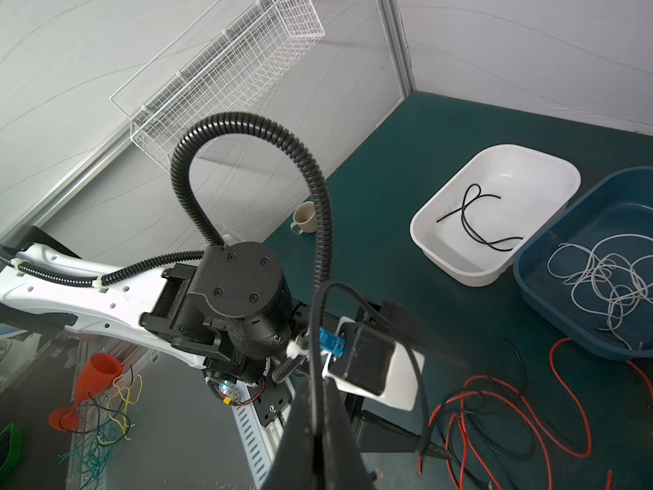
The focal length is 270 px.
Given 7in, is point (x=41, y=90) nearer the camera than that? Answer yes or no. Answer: no
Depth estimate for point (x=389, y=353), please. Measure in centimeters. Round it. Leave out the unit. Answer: 16
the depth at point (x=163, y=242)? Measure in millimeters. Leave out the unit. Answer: 662
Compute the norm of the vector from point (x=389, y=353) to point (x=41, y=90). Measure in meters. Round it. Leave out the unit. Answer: 0.65
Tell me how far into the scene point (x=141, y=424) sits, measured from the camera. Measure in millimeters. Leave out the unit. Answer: 633
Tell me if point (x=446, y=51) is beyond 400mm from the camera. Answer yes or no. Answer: yes
